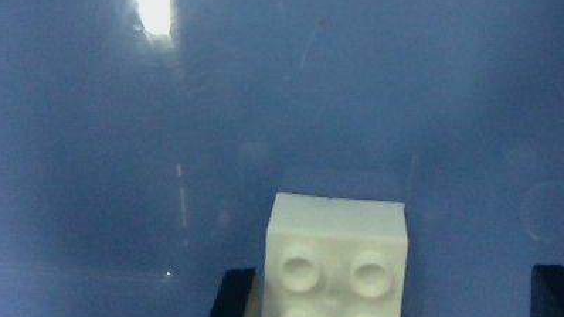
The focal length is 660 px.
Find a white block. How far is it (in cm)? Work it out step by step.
Location: (335, 251)
Opposite edges: (265, 272), (403, 283)
Size in pixels = sqrt((403 - 265)^2 + (283 - 272)^2) = 138 px
Actual size ≈ 3.1 cm
Distance = focal length * actual size / size in pixels = 660 * 3.1 / 138 = 14.8 cm
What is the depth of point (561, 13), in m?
0.154
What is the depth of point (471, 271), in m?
0.169
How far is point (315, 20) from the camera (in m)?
0.156
